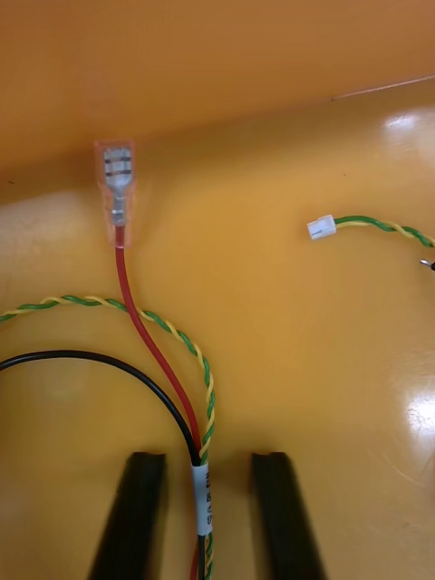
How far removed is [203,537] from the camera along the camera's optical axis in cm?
10.4

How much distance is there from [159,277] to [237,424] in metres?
0.05

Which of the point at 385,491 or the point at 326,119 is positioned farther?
the point at 385,491

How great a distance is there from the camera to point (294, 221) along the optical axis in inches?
3.30

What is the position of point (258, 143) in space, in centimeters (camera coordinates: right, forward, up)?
(1.1, 8.0, 3.3)

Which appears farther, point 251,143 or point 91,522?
point 91,522

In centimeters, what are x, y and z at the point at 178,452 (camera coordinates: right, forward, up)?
(-0.9, 10.1, -4.6)

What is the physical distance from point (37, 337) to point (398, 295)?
9.2 centimetres

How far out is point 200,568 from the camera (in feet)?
0.36

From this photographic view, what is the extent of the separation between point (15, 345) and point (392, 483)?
0.368ft

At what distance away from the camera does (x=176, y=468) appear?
102 millimetres

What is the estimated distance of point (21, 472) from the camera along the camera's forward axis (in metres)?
0.10

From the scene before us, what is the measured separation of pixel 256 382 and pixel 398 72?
3.07 inches

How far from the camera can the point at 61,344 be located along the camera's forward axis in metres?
0.09

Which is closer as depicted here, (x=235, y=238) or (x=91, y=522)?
(x=235, y=238)

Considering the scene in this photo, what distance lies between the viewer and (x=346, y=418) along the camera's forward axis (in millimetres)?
97

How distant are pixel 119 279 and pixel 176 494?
6.6 centimetres

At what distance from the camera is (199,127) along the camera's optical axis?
79mm

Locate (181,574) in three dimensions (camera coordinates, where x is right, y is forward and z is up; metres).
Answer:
(-0.009, 0.112, -0.090)

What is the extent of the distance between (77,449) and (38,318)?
4.0 cm

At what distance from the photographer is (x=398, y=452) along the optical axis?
100 mm
